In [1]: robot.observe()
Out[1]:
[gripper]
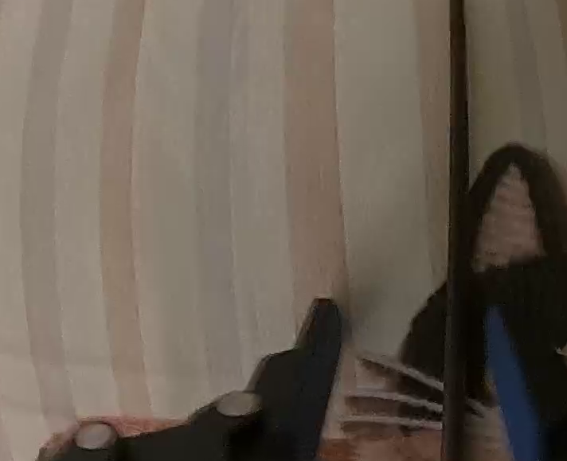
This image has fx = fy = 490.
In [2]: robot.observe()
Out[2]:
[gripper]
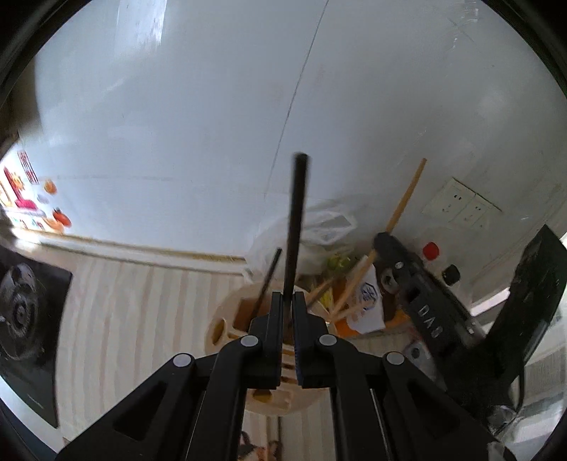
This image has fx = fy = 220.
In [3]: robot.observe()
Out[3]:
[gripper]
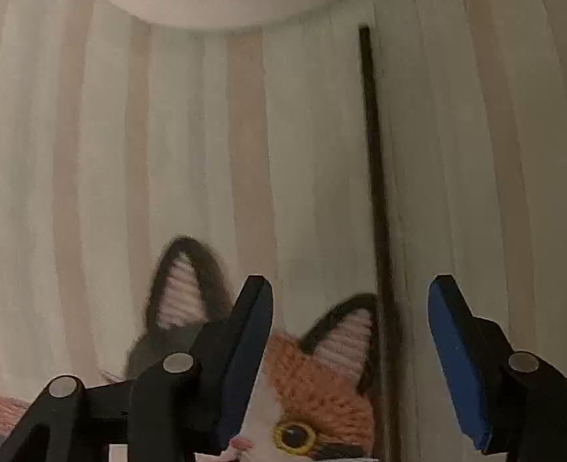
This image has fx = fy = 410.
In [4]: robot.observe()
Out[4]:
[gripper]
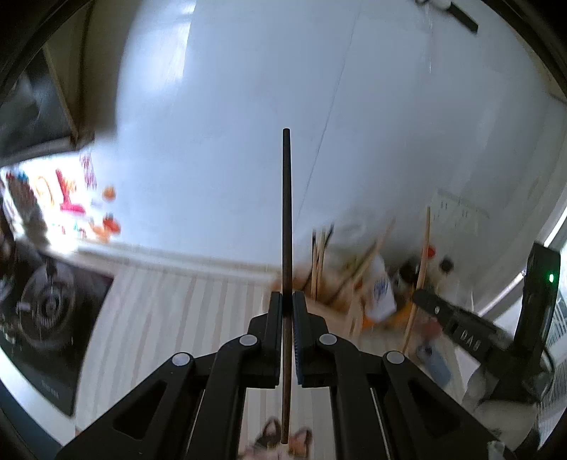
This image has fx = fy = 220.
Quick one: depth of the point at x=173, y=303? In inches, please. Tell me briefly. Somewhere near 16.5 in.
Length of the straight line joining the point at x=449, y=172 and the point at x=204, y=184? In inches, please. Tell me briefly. Looks like 18.4 in.
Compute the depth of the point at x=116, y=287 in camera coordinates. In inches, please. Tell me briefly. Looks like 15.6 in.
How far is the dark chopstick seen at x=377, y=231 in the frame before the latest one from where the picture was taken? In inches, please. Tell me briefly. Approximately 5.2 in.
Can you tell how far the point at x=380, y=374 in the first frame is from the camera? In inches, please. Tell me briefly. Looks like 4.9 in.
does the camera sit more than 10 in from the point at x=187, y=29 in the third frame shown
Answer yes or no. No
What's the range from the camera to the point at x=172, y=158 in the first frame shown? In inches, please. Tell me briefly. The point at x=172, y=158 in the first frame shown sits about 5.6 in away.
